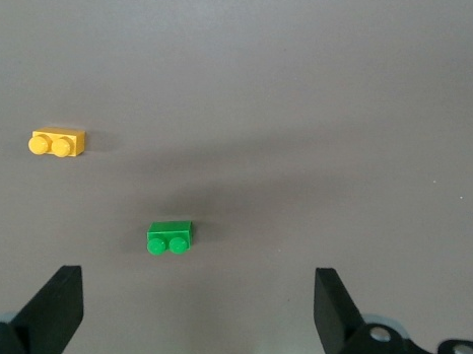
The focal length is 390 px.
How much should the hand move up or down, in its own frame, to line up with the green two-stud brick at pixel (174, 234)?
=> 13.5 centimeters down
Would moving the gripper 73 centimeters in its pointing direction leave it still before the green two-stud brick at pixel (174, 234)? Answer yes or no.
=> no
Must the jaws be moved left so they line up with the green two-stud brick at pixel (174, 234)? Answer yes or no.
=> yes
